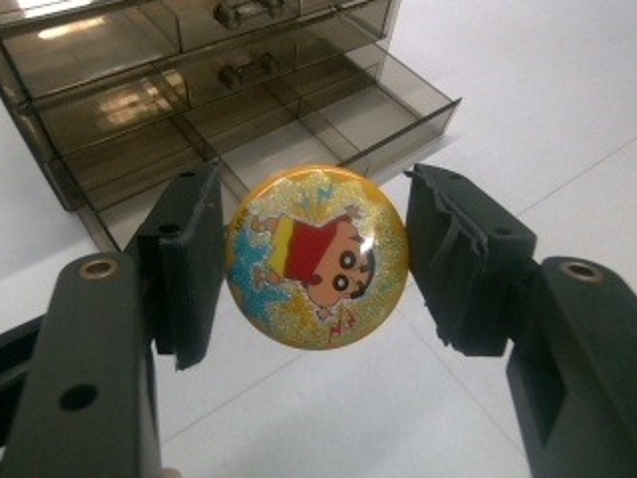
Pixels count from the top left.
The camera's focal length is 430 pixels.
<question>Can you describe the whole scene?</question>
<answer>Two black gripper fingers hold a shiny round badge decorated with a cartoon character in a red top and yellow shorts. Behind it, a smoky, see-through drawer unit stands on a whitish surface with thin lines. One of its drawers is pulled open, showing divided compartments.</answer>
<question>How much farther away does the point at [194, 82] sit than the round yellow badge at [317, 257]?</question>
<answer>11.6 centimetres.</answer>
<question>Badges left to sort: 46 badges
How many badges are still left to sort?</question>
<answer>46 badges</answer>
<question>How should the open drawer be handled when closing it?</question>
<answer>Push its front in gently and straight.</answer>
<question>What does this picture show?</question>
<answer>A black gripper is holding a round, glittery cartoon badge above a pale surface, with a see-through set of drawers behind it.</answer>
